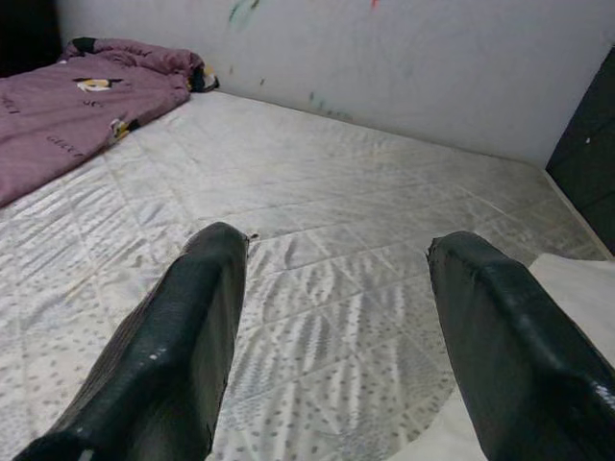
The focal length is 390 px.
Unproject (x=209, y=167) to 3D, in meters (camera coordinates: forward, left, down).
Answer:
(0.888, 0.223, -0.137)

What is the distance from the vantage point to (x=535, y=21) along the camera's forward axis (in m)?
1.047

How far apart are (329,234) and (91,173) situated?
1.626 ft

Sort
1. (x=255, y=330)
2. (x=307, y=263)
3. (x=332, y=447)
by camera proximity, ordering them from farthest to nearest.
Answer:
(x=307, y=263)
(x=255, y=330)
(x=332, y=447)

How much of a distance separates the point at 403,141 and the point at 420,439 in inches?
39.13

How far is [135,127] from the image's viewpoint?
0.990 meters

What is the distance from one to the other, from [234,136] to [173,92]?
0.286 metres

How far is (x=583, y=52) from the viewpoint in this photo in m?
1.050

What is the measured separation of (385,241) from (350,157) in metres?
0.373

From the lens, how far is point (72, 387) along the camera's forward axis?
42.8 cm

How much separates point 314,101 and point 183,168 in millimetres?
606

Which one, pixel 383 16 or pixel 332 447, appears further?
pixel 383 16

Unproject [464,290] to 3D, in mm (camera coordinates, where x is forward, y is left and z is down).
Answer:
(80, -32, 13)

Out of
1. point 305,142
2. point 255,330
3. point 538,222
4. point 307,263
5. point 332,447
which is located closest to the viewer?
point 332,447

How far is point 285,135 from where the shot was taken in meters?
1.108

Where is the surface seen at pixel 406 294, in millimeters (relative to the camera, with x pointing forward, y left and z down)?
(647, -164, 110)

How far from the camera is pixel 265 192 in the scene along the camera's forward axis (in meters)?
0.838

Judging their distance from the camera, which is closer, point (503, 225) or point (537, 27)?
point (503, 225)

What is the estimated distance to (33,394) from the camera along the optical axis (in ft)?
1.368

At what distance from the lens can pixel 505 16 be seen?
1.062 metres

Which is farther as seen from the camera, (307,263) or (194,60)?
(194,60)

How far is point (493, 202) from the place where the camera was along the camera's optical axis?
0.984m

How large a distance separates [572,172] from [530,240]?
1.190 feet
